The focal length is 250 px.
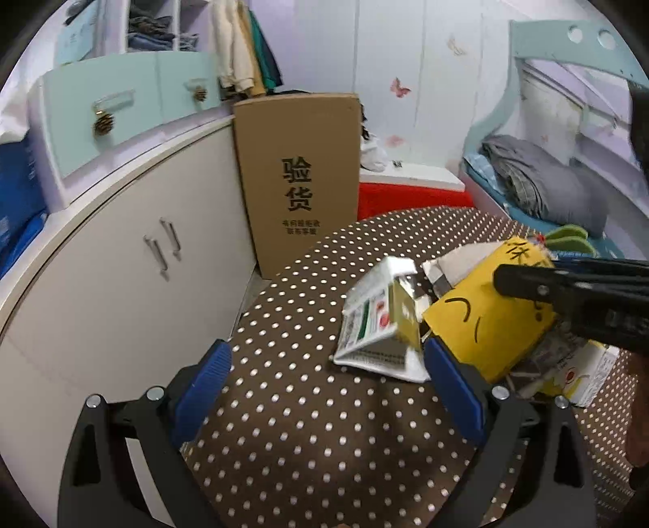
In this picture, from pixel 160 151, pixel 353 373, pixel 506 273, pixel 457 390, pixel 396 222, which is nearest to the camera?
pixel 457 390

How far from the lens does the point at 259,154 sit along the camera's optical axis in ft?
2.67

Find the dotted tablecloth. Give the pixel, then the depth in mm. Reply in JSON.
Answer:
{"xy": [292, 446], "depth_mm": 118}

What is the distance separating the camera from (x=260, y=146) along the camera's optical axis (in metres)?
0.79

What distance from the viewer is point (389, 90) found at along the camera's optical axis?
1.17m

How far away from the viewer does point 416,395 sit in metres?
0.14

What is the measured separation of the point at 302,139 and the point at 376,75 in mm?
862

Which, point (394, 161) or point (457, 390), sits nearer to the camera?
point (457, 390)

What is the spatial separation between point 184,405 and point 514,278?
162mm

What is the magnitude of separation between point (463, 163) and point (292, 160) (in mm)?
1251

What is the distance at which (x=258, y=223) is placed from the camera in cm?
102.7

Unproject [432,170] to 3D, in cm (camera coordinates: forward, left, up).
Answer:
(139.8, -67.5, 63.8)

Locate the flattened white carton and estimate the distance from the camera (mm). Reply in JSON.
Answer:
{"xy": [381, 325], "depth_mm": 139}

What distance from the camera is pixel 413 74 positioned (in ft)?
3.54

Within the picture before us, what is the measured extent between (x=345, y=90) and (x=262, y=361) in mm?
1537

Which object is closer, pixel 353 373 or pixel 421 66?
pixel 353 373

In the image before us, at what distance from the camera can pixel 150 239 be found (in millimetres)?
431

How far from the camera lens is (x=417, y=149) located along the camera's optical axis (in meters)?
1.42

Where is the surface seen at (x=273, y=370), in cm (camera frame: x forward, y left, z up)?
(15.7, 3.6, -6.7)
